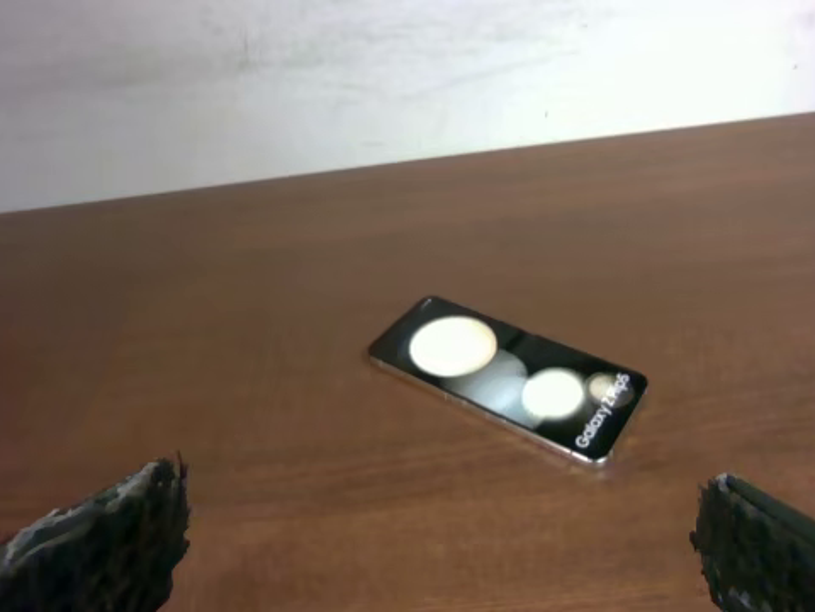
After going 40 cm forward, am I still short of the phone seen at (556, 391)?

No.

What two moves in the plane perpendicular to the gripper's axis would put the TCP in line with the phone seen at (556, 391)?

Move 6.0 cm right and 11.1 cm down.

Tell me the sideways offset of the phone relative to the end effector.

Close to 6.0 cm right.

